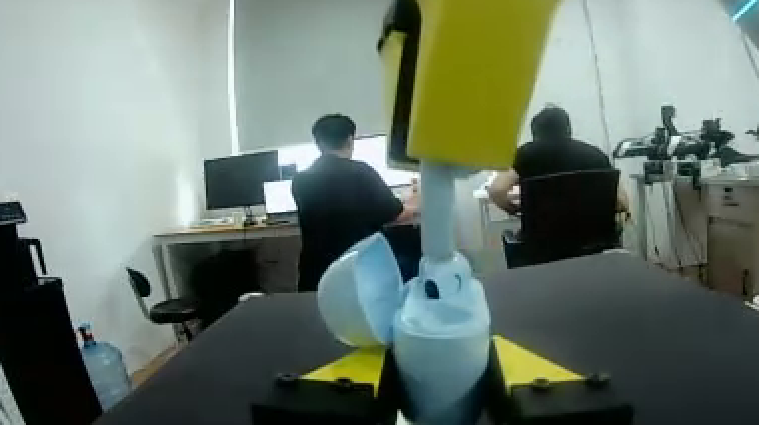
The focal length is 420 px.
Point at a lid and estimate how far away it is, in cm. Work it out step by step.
Pixel: (364, 290)
Edges: (342, 254), (387, 344)
Span in pixels = √((387 - 342)² + (344 - 254)²) = 101 px
Actual span ≈ 2.6 cm
Distance = focal length · actual span / span in pixels = 420 · 2.6 / 101 = 10.8 cm
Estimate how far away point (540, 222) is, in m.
1.47
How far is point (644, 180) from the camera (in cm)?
223.0
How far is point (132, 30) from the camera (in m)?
1.88
